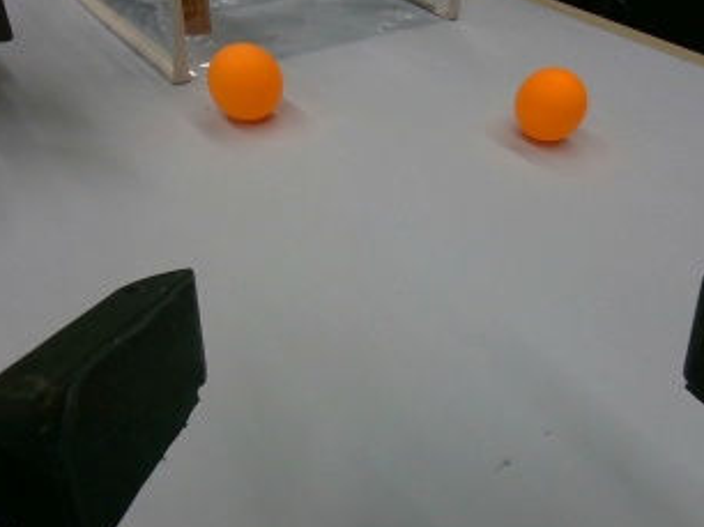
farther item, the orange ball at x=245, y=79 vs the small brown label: small brown label
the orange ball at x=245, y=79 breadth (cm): 4
